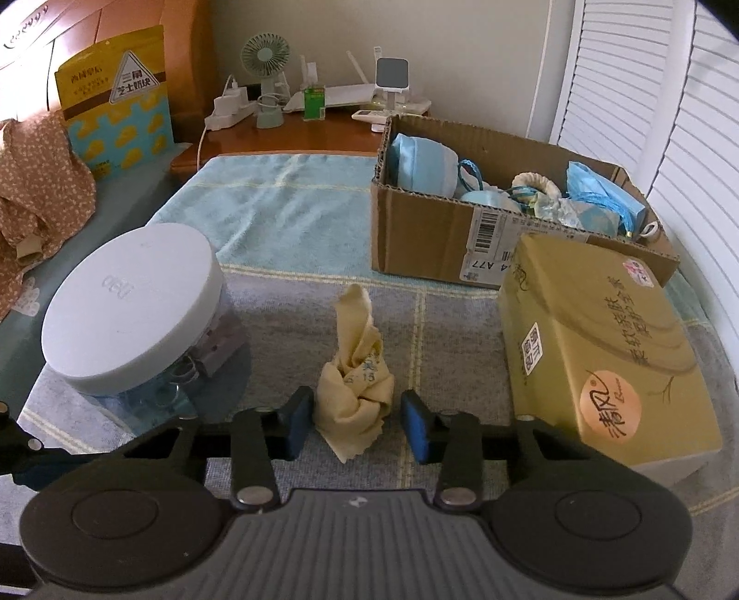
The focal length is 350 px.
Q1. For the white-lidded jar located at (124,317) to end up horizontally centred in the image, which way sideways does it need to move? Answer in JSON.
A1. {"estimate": "right"}

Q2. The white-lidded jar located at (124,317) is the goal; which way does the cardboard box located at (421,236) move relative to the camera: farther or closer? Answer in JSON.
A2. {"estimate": "closer"}

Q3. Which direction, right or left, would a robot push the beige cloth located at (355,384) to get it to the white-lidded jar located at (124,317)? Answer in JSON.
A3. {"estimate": "left"}

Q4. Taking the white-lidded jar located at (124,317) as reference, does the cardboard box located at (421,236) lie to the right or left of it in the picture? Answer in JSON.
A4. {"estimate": "right"}

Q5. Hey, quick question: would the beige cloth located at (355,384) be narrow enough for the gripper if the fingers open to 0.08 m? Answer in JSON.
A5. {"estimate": true}

